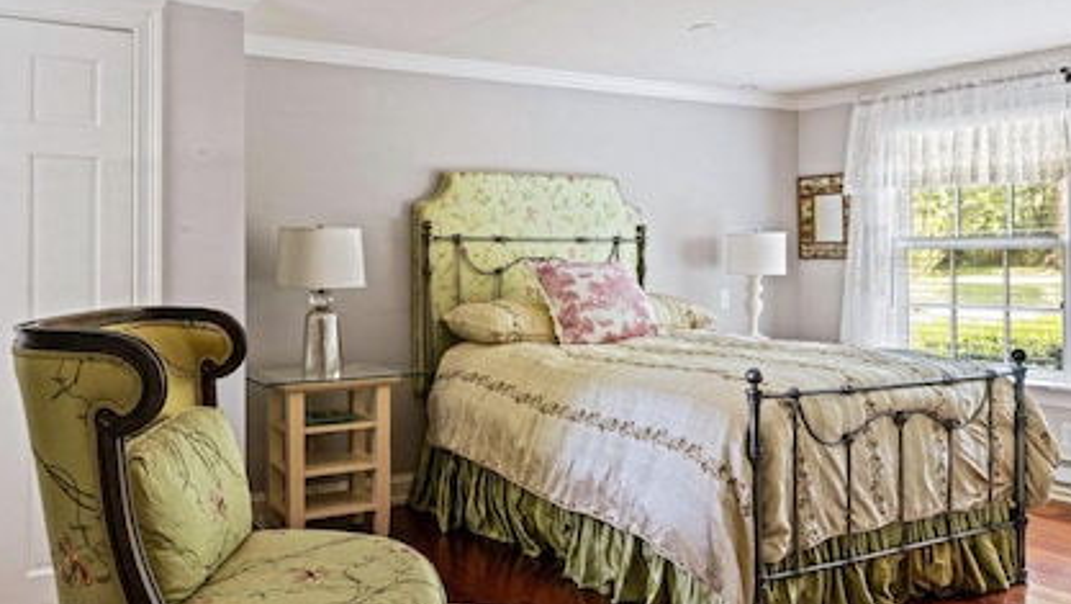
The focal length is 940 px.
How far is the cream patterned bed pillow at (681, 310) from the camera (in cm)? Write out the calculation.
Endpoints: (647, 298), (714, 321)
True size ≈ 37.8 cm
Apparent size = sqrt((714 - 647)^2 + (321 - 298)^2) = 71 px
Depth = focal length * true size / apparent size = 940 * 37.8 / 71 = 500.5 cm
